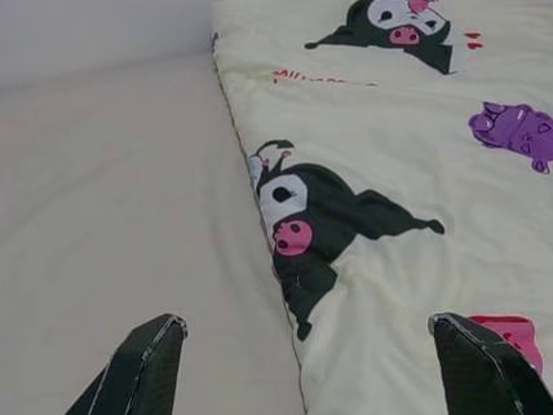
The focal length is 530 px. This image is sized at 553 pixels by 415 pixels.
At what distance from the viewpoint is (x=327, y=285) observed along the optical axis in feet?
1.566

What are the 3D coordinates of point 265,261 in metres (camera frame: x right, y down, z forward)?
(-0.012, 0.058, 0.558)

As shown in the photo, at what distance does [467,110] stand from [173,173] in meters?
0.376

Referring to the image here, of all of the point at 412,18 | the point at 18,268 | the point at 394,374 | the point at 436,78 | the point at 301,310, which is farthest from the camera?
the point at 412,18

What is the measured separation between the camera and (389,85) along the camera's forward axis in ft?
2.335

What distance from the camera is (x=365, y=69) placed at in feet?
2.450

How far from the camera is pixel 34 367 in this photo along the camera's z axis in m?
0.499

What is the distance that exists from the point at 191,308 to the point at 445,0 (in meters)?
0.627

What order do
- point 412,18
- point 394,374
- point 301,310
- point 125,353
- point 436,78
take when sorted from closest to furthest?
point 125,353 → point 394,374 → point 301,310 → point 436,78 → point 412,18

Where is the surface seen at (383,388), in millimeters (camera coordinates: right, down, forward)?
(77, 131, 373)

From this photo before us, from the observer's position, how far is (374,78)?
72.9cm

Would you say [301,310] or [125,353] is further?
[301,310]

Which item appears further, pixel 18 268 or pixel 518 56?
pixel 518 56

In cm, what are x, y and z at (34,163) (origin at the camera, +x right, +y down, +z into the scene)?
(-34.5, -6.2, 75.1)

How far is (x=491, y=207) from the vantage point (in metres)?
0.533

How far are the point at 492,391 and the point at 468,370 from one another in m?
0.011

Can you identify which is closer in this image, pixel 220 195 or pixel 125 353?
pixel 125 353

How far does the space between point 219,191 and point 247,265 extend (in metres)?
0.131

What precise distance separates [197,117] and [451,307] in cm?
48.5

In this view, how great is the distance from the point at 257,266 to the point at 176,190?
0.174 metres

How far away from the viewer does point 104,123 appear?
797 mm

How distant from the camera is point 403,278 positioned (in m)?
0.466

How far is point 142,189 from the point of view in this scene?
0.676 m
